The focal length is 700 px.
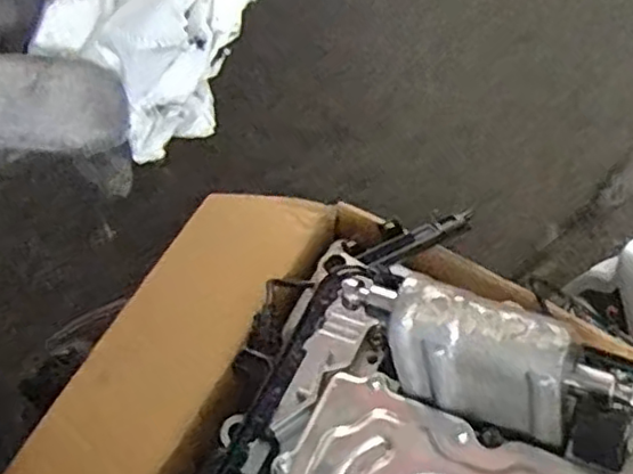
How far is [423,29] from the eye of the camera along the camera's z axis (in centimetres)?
92.0

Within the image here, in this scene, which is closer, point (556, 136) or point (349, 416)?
point (349, 416)

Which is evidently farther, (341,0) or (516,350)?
(341,0)

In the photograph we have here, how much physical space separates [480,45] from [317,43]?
234mm

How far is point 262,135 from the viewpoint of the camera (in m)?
0.84

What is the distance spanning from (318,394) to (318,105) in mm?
584

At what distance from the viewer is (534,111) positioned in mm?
856

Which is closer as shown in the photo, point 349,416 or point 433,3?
point 349,416

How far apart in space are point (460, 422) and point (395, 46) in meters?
0.67

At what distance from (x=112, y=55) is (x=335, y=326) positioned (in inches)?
7.50

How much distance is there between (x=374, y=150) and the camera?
0.86 meters

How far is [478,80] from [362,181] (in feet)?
0.66

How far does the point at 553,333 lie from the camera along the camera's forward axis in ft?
0.84

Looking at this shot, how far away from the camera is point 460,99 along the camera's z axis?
864 mm

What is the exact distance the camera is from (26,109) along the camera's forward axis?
18.7cm

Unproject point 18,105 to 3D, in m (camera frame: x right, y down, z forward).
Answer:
(-0.081, -0.036, 0.186)

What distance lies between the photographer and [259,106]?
823 mm

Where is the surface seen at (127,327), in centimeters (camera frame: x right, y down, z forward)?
(-13.7, 6.4, 51.5)

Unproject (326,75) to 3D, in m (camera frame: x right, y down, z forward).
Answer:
(0.013, -0.200, 0.846)

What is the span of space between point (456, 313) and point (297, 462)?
93mm

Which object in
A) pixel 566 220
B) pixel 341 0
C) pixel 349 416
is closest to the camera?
pixel 349 416

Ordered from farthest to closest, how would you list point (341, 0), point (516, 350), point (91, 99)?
1. point (341, 0)
2. point (516, 350)
3. point (91, 99)

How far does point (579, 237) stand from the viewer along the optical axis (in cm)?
78.2
